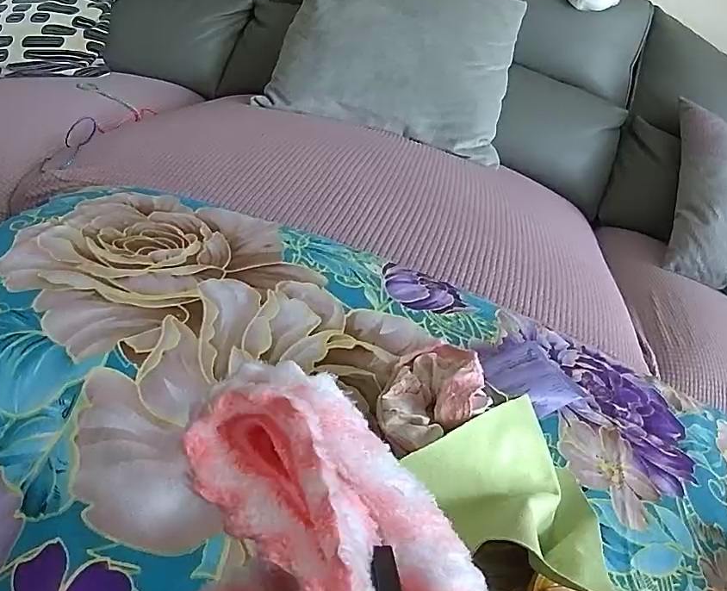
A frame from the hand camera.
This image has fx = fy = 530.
**Question:** Measured from the camera, is the spot at (722, 464) farther than the spot at (407, 210)? Answer yes or no.
**Answer:** No.

**Question:** How much deeper does the spot at (43, 329) sit in the image than the spot at (118, 479)?
**Answer:** 2.3 in behind.

**Question:** Depth estimate for the spot at (431, 236), please.
**Answer:** Roughly 21.3 in.

**Question:** Verify: the spot at (712, 339) has smaller depth from the camera than the spot at (462, 518). Answer yes or no.
**Answer:** No.

